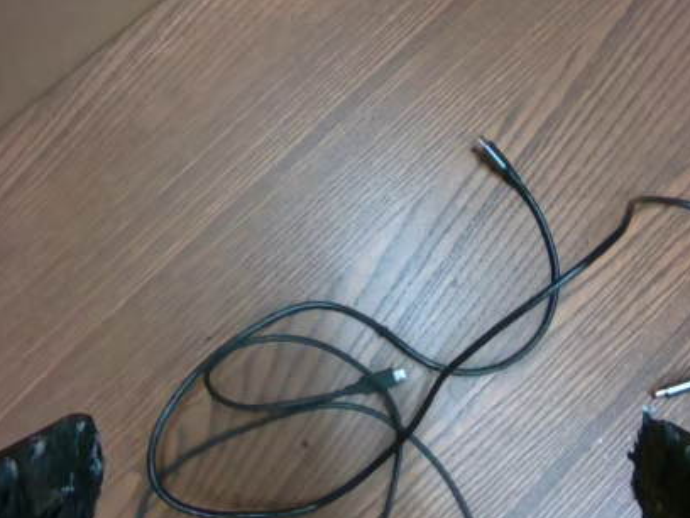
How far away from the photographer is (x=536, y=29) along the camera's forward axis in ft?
1.376

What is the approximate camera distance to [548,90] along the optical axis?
1.344 ft

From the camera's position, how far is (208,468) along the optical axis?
1.209 ft

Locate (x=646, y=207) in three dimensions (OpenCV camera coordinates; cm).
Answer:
(22.1, -3.8, 38.9)

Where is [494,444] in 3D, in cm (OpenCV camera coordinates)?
(10.0, 12.4, 36.3)

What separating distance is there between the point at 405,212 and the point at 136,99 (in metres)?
0.221

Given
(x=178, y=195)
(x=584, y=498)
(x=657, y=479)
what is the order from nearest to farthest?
(x=657, y=479) → (x=584, y=498) → (x=178, y=195)

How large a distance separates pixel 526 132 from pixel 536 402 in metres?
0.195

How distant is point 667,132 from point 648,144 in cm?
1.8

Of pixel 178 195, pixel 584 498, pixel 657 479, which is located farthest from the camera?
pixel 178 195

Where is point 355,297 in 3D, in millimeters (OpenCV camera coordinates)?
(8, 27, 386)

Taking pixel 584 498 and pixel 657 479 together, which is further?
pixel 584 498

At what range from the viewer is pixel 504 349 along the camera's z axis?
1.229ft

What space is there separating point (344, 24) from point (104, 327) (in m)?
0.287

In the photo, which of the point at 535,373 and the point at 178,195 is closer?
the point at 535,373

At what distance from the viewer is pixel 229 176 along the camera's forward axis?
406 mm

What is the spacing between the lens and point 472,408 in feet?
1.208

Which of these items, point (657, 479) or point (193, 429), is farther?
point (193, 429)

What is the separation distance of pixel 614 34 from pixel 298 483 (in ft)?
1.336

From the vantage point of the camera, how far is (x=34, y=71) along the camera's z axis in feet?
1.333

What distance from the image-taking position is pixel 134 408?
1.241 feet

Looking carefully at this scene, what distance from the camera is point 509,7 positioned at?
0.424m

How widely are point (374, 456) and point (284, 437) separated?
6.1 centimetres
